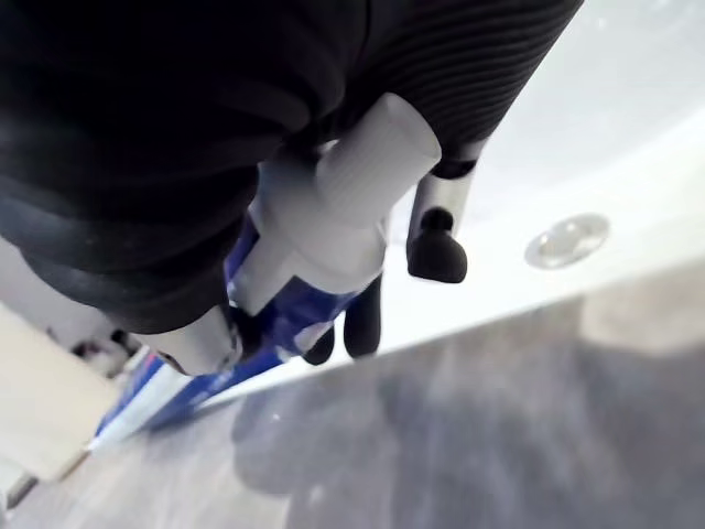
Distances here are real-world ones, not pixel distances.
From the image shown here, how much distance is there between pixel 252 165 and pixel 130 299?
0.034 meters

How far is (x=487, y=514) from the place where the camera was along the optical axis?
3.77 inches

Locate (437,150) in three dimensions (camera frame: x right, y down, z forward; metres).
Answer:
(0.021, -0.029, 0.075)

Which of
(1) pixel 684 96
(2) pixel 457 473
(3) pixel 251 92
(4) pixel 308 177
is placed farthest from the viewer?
(1) pixel 684 96

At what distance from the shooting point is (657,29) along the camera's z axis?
0.682ft

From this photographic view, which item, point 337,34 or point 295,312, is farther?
point 295,312

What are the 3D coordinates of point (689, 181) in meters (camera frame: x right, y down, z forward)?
(0.179, -0.050, 0.167)

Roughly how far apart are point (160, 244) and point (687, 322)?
0.162 metres

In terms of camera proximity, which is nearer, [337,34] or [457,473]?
[337,34]

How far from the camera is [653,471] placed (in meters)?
0.083

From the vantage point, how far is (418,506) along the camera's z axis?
107 mm

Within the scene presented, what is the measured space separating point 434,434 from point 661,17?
0.295m

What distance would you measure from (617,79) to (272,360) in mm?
298

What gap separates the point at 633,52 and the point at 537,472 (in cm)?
28.0

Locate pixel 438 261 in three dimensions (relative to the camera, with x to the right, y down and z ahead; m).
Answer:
(0.035, -0.006, 0.120)

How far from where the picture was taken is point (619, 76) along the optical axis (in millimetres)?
229

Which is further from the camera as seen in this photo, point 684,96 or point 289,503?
point 684,96

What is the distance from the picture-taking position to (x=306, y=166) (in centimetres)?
8.4

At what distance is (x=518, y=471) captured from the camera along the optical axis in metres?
0.102

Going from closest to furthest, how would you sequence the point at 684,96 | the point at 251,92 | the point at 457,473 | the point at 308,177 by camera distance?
the point at 251,92 → the point at 308,177 → the point at 457,473 → the point at 684,96

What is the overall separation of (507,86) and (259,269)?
0.077m

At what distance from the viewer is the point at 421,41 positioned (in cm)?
6.0

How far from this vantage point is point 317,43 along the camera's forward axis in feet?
0.152
